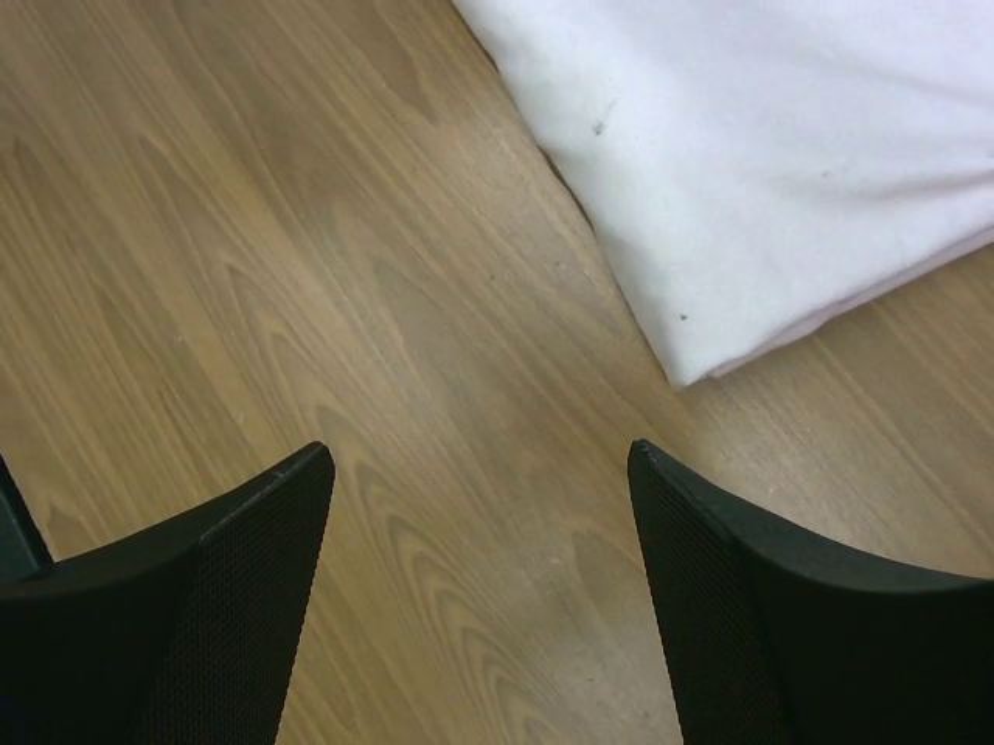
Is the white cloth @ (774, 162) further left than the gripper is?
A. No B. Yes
A

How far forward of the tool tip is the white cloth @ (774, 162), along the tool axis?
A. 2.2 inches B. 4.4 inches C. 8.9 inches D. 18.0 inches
B

